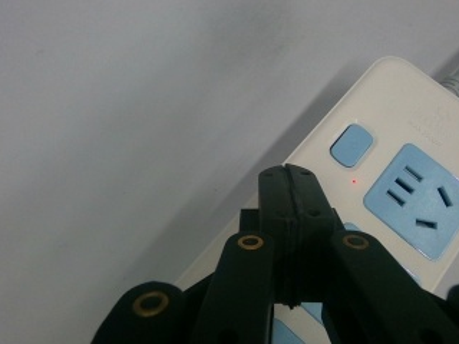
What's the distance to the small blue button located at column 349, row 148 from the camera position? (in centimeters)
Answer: The camera is 12.3 centimeters from the small blue button located at column 349, row 148.
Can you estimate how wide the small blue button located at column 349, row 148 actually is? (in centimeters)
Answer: I'd put it at 1.1 centimeters.
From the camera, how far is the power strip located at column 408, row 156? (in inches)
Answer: Its depth is about 4.8 inches.
